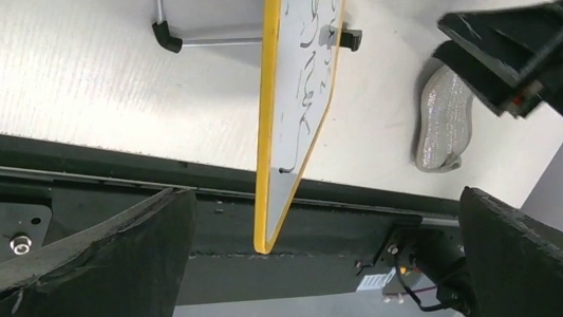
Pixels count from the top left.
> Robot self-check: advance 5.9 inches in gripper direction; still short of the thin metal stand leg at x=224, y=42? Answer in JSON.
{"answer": true}
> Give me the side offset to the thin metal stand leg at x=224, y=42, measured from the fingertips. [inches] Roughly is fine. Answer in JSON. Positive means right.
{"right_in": -3}
